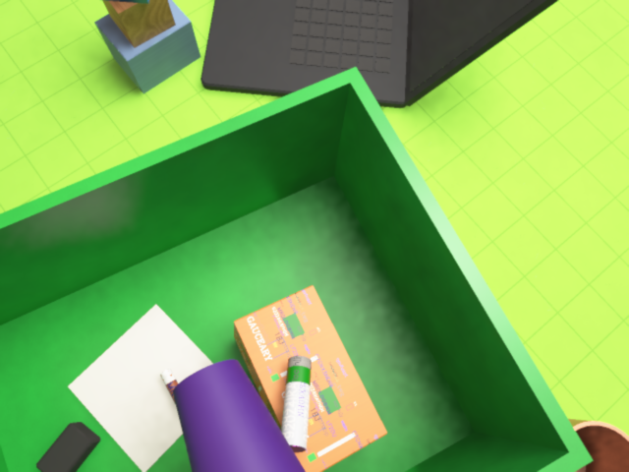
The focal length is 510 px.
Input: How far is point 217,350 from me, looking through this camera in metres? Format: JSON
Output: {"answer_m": 0.473}
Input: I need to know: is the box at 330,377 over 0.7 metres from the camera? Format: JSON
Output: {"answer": false}
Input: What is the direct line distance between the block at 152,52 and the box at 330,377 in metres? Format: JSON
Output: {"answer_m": 0.363}
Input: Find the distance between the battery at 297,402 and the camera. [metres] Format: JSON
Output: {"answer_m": 0.358}
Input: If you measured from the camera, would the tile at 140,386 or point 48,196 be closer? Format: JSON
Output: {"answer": "point 48,196"}
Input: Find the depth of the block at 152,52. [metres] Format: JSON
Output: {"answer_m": 0.512}
